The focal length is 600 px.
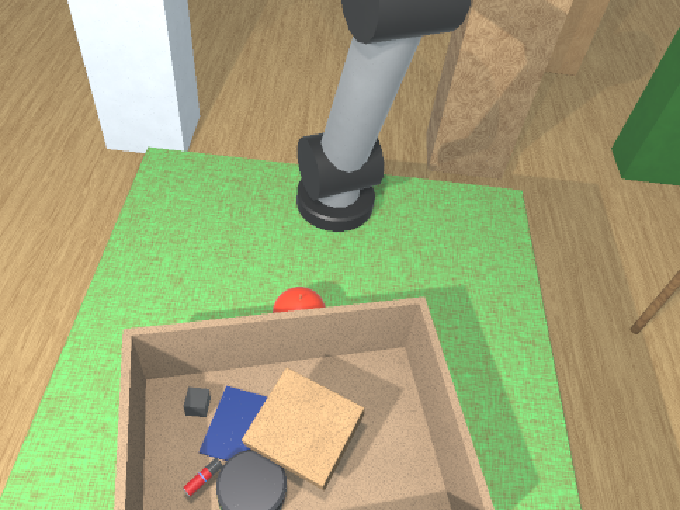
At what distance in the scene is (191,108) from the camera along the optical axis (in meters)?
2.195

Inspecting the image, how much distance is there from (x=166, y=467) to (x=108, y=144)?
5.372 ft

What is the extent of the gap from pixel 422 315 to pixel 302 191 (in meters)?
0.360

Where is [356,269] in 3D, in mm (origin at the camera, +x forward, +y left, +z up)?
(1018, -27, -23)

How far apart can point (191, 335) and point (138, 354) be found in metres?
0.078

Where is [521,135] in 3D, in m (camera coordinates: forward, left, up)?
(2.453, -0.750, 0.492)

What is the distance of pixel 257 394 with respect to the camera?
858 millimetres

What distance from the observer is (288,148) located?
7.456 ft

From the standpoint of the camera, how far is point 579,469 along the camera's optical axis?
62.28 inches

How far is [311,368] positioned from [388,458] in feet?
0.553

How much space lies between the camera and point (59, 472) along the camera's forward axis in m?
0.773

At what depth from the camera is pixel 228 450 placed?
0.801 meters

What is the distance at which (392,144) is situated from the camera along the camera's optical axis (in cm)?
234.4

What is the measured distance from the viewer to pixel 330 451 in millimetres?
733

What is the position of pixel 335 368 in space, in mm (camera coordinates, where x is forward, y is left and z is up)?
(893, 7, -167)

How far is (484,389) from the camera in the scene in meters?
0.896
